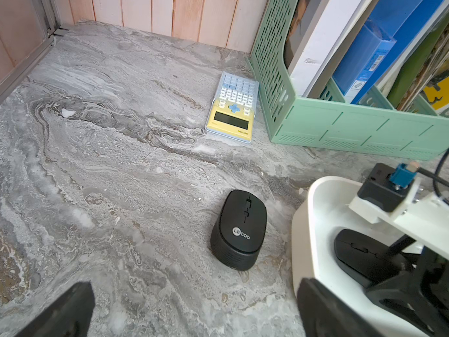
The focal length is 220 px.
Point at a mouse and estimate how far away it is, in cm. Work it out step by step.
Position in the image: (238, 231)
Edges: (226, 265), (253, 195)
Size in pixels = √((253 − 226)² + (265 − 195)²) = 75 px
Actual size ≈ 8.8 cm
Depth = focal length × actual size / size in pixels = 220 × 8.8 / 75 = 25.8 cm
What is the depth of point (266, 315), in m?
0.228
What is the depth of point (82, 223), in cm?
25.5
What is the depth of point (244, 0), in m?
0.467
